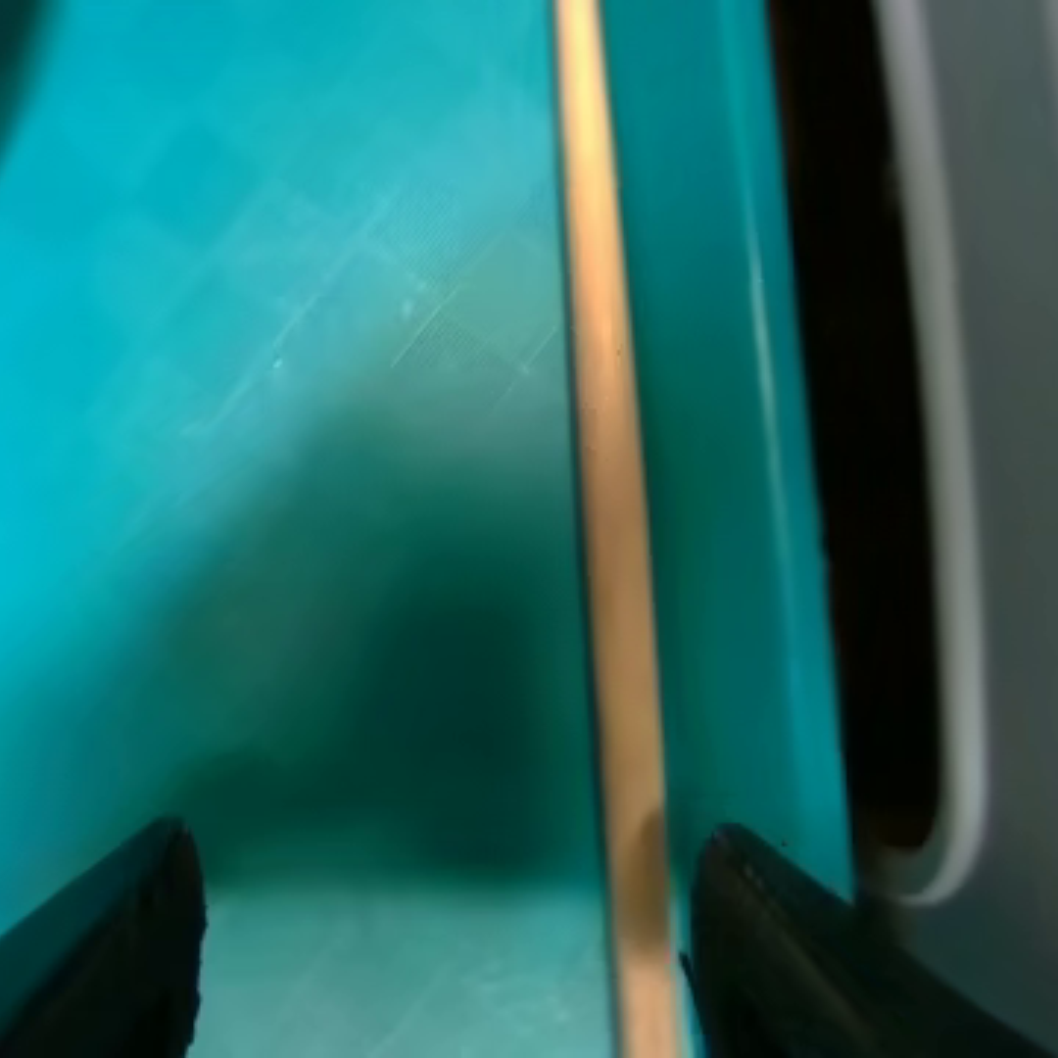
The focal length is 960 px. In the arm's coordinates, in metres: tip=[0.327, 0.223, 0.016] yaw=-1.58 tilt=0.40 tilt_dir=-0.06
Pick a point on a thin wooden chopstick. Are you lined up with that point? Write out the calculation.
Thin wooden chopstick: pixel (592, 216)
Where the gripper would land: (440, 809)
Gap right in the picture ~ 0.017 m
Gap up in the picture ~ 0.070 m
Picture right, in the arm's axes = (cos(yaw), sin(yaw)) = (cos(-1.58), sin(-1.58)) = (-0.009, -1.000)
Picture up, in the arm's axes = (-sin(yaw), cos(yaw)) = (1.000, -0.009)
Move = gap right * picture right + gap up * picture up = 0.017 * (-0.009, -1.000) + 0.070 * (1.000, -0.009) = (0.070, -0.018) m
Goal = tip + move = (0.327, 0.223) + (0.070, -0.018) = (0.397, 0.205) m
Length of the move = sqrt(0.070**2 + (-0.018)**2) = 0.072 m
Lined up (within 0.02 m)? 0.072 >= 0.02, so no
